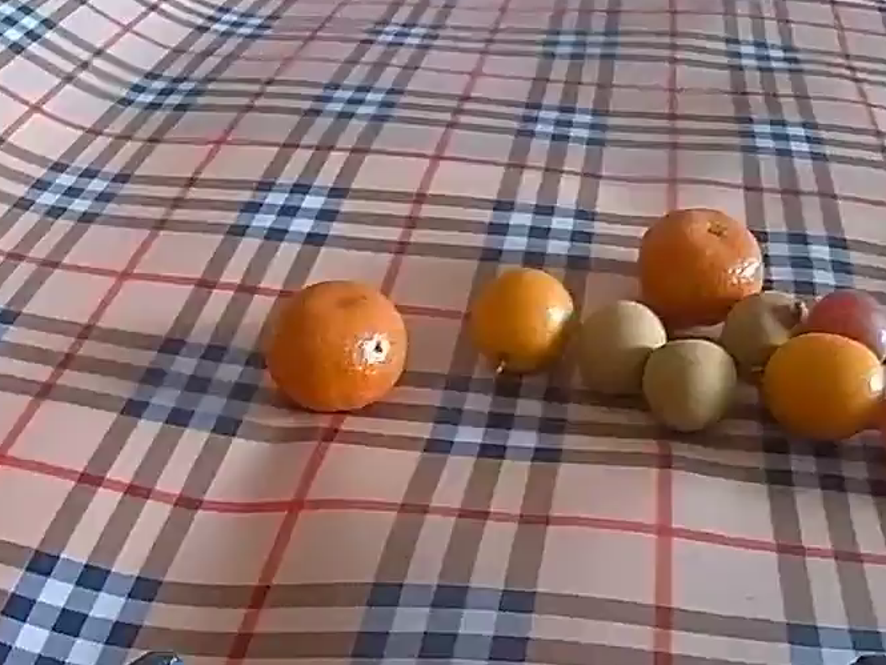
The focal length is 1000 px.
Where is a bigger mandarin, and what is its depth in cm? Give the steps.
Position in the image: (337, 341)
Edges: (268, 346), (407, 346)
Apparent size = 407 - 268 = 139 px
True size ≈ 4.2 cm
Distance from the camera = focal length × true size / apparent size = 1000 × 4.2 / 139 = 30.2 cm
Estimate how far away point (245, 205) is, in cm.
37.7
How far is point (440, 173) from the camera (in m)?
0.399
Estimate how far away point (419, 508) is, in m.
0.262
